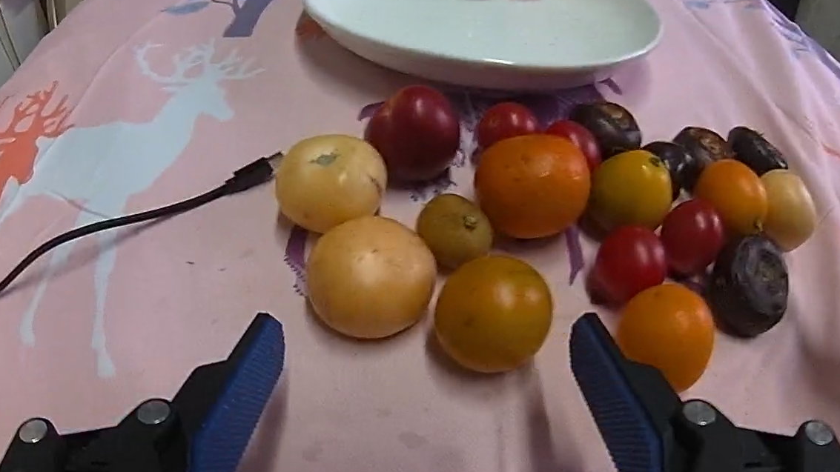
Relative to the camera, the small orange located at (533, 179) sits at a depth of 16.1 centimetres.
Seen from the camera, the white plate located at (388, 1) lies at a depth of 32.4 centimetres.
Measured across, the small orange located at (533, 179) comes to 4.4 centimetres.
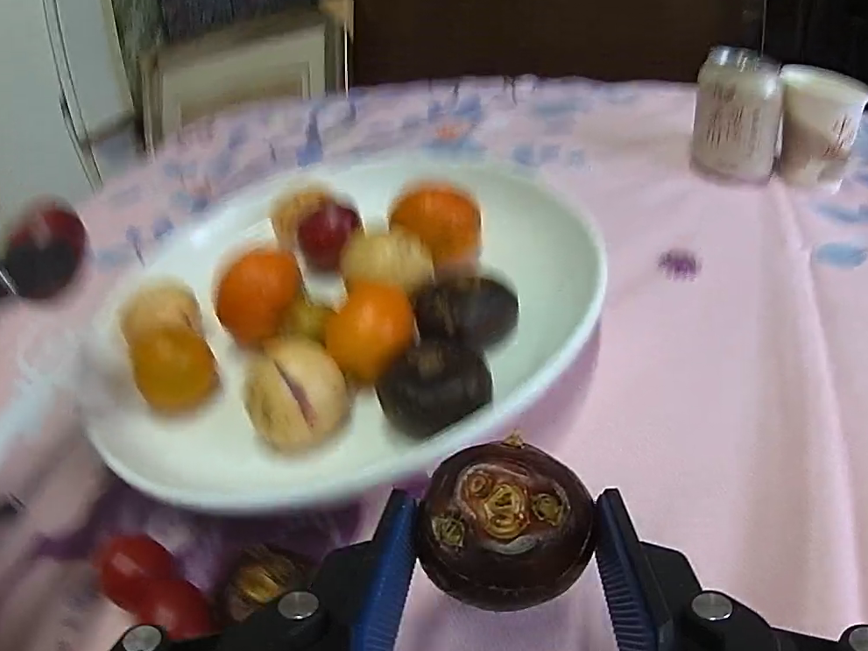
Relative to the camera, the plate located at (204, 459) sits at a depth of 19.3 centimetres.
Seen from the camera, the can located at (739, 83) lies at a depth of 30.7 centimetres.
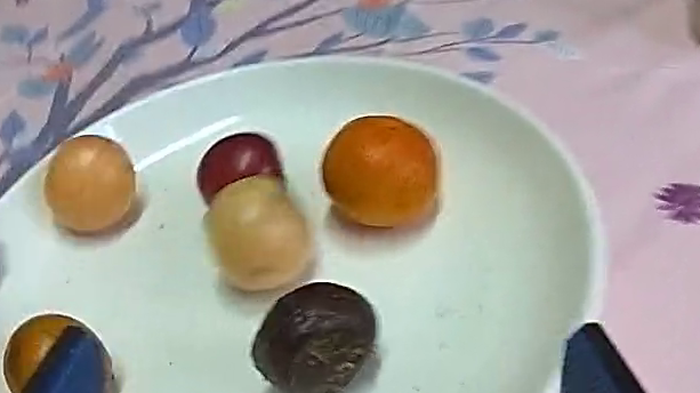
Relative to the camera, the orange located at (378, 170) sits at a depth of 26.4 centimetres.
